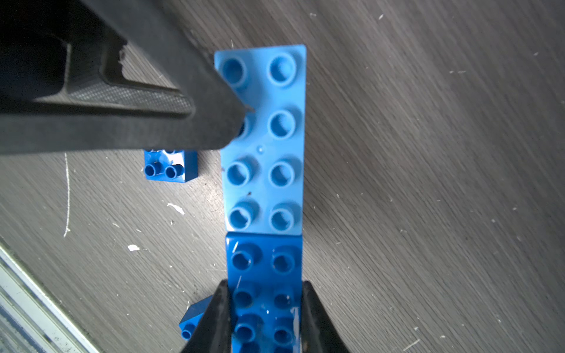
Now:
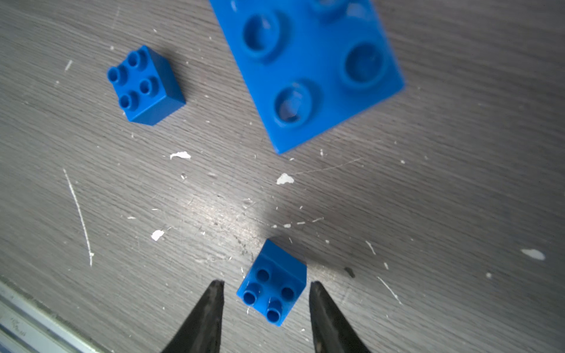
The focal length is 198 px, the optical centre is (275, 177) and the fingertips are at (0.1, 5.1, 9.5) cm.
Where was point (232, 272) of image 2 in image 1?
[181, 300]
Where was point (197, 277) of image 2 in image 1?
[153, 290]
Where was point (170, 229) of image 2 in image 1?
[145, 250]
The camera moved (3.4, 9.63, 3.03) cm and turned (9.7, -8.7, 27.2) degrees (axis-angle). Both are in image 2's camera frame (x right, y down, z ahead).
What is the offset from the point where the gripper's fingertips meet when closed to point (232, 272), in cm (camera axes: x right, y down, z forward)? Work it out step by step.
In image 1: (181, 300)
Lens distortion: small
With the camera's turn undone = (181, 300) rotated by (-9.7, 8.7, -27.2) degrees = (284, 373)
Disparity in y = 373 − 272 = 101 px
Pixels from centre = 373 − 177 = 196 px
Depth = (focal length × move down − pixels from centre × move ahead) / disparity = (198 × 9.63 − 196 × 3.03) / 101 = (1906.74 − 593.88) / 101 = 1312.86 / 101 = 13.0 cm
Right of the camera ≈ -2.8 cm
Down from the camera ≈ 5.9 cm
From the fingertips = (right, down, depth) − fingertips = (-2.8, 5.9, 13.0) − (0.1, 5.1, 9.5) = (-2.9, 0.8, 3.5) cm
Between the fingers? no
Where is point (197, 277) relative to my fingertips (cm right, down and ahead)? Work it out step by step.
In image 1: (153, 290)
Lens distortion: small
With the camera's turn undone = (153, 290) rotated by (-9.7, 8.7, -27.2) degrees = (252, 372)
Disparity in y = 372 − 277 = 95 px
Pixels from centre = 372 − 177 = 195 px
Depth = (focal length × move down − pixels from centre × move ahead) / disparity = (198 × 9.63 − 195 × 3.03) / 95 = (1906.74 − 590.85) / 95 = 1315.89 / 95 = 13.9 cm
Right of the camera ≈ -5.5 cm
Down from the camera ≈ 6.6 cm
From the fingertips = (right, down, depth) − fingertips = (-5.5, 6.6, 13.9) − (0.1, 5.1, 9.5) = (-5.6, 1.5, 4.4) cm
Between the fingers? no
